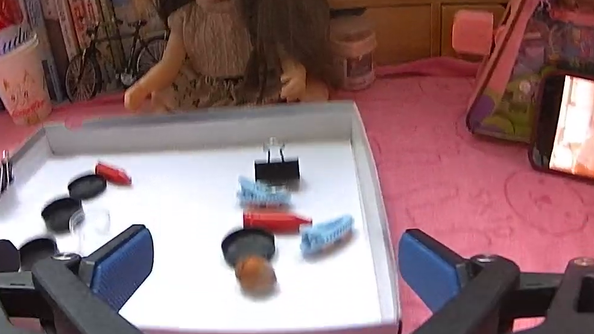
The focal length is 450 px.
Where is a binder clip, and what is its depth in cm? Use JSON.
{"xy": [280, 170], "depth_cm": 33.1}
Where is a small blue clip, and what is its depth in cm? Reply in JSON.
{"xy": [316, 239], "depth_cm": 26.8}
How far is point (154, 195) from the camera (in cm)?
33.9
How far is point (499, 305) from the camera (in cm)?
7.1
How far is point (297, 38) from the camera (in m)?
0.42
